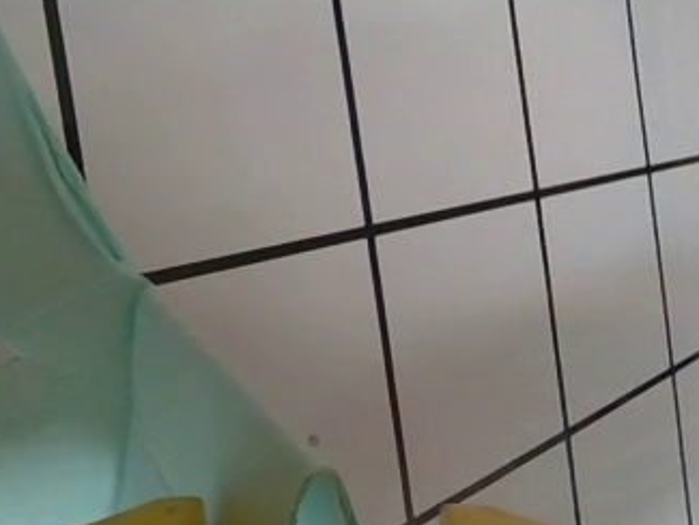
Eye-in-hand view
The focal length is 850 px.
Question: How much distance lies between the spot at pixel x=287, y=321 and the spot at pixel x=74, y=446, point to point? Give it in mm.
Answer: 77

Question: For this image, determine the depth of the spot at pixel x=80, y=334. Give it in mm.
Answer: 202

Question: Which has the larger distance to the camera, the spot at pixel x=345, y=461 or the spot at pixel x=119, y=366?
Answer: spot at pixel x=345, y=461

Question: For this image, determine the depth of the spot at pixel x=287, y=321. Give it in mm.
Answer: 254

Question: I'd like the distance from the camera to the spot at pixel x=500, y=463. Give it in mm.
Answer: 327

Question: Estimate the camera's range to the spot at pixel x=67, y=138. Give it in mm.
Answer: 206

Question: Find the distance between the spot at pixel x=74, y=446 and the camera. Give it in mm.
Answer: 199

